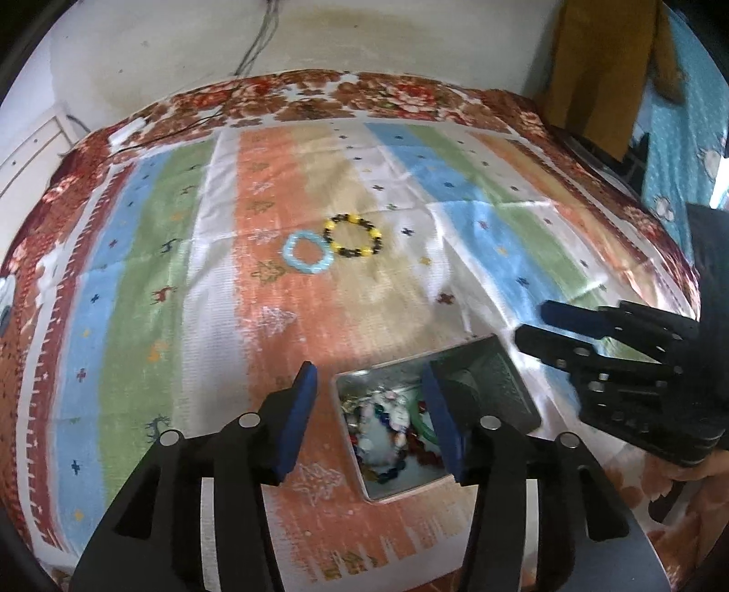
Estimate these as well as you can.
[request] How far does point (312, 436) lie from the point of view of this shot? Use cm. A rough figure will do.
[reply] 21 centimeters
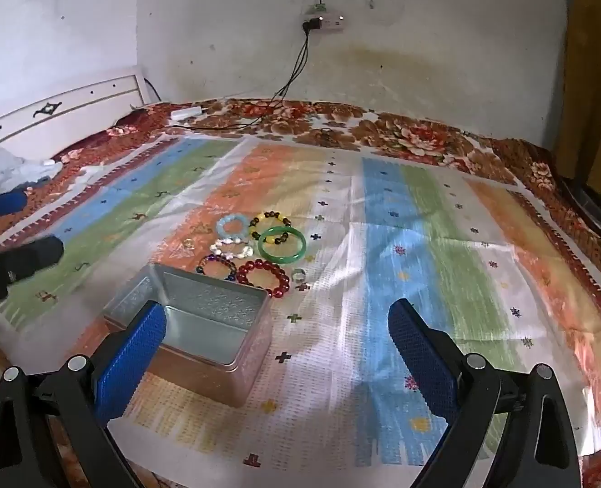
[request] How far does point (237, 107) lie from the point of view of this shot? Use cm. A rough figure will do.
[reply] 109 centimeters
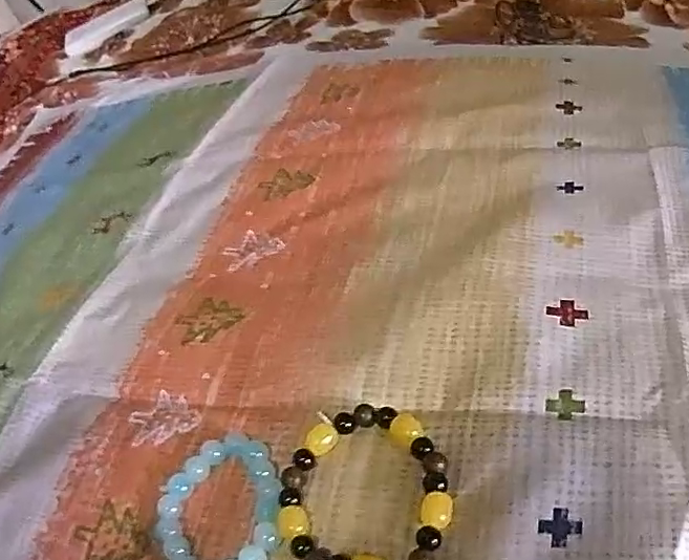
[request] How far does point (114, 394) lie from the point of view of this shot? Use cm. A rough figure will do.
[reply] 33 centimeters
